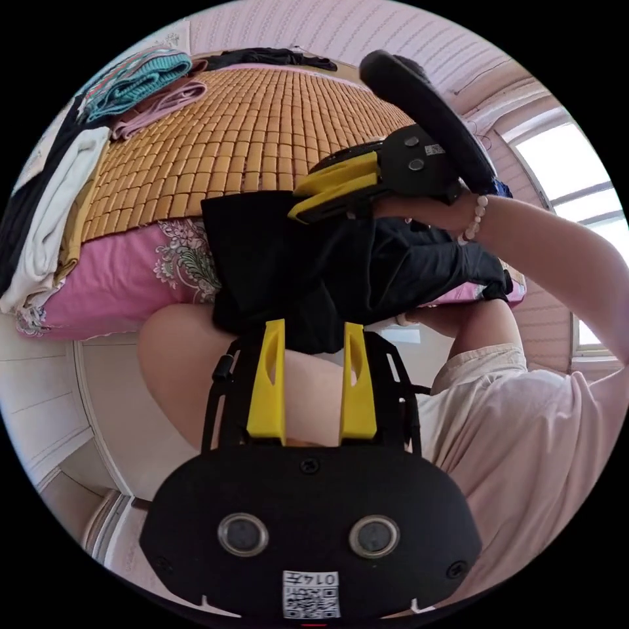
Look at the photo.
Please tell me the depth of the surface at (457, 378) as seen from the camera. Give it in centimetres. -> 30.9 centimetres
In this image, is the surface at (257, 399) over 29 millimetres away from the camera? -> yes
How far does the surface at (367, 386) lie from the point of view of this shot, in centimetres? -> 7.8 centimetres
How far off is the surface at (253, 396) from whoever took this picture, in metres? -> 0.073 metres
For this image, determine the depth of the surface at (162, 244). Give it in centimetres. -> 19.1 centimetres
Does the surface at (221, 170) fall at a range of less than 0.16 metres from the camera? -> no
